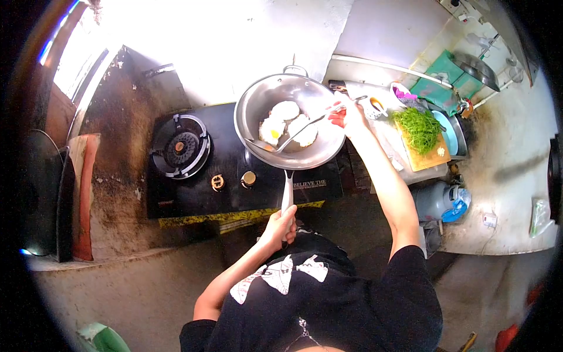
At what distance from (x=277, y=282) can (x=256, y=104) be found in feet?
1.564

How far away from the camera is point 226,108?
2.393 feet

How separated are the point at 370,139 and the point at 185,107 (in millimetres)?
817

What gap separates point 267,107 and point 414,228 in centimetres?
55.1

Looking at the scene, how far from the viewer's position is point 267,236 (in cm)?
38.4

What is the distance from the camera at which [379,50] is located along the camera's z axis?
0.546 meters

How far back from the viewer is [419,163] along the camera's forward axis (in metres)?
0.658

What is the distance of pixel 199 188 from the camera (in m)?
0.590

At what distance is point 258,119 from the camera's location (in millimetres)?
575

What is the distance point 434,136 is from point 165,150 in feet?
3.792

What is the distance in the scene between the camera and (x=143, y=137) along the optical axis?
0.567m

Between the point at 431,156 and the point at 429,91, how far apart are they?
0.428m

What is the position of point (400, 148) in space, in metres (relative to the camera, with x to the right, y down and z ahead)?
(0.494, -0.136, 0.676)

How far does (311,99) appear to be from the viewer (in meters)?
0.546

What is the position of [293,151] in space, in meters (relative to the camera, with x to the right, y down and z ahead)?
(0.016, -0.094, 0.603)

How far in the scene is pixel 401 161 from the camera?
66.4 cm

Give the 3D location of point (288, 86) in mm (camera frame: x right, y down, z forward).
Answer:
(-2, -276, 490)
